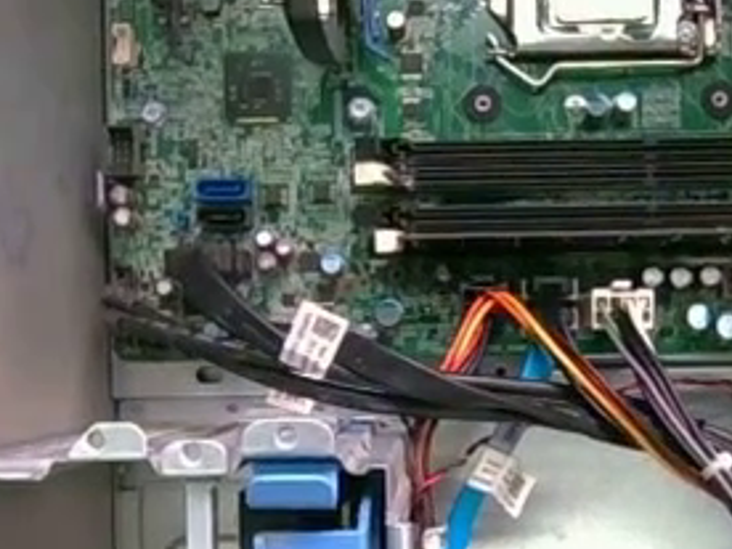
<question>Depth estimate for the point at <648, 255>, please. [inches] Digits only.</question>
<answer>13</answer>
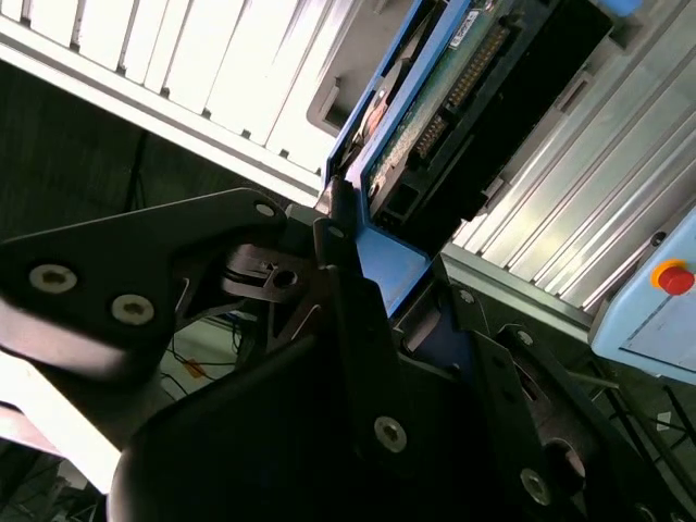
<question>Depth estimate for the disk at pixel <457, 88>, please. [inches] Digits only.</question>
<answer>5</answer>
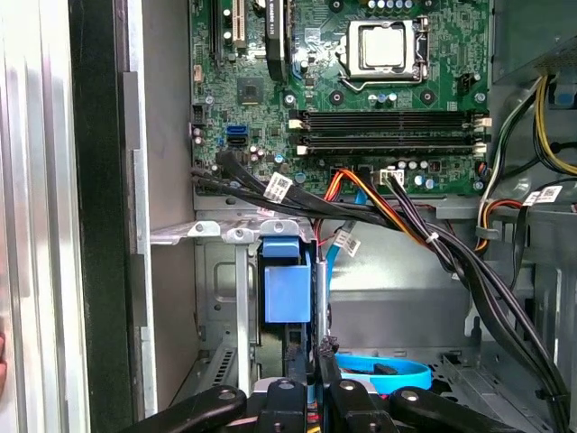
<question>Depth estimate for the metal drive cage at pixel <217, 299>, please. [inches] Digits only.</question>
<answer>13</answer>
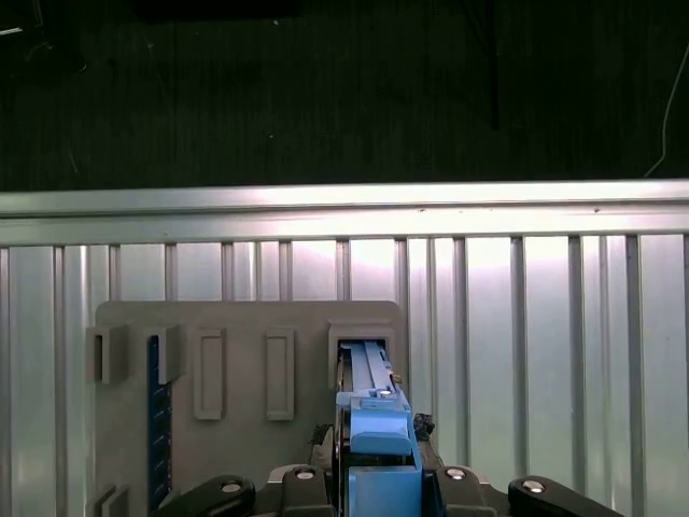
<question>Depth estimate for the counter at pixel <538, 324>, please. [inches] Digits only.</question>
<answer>11</answer>
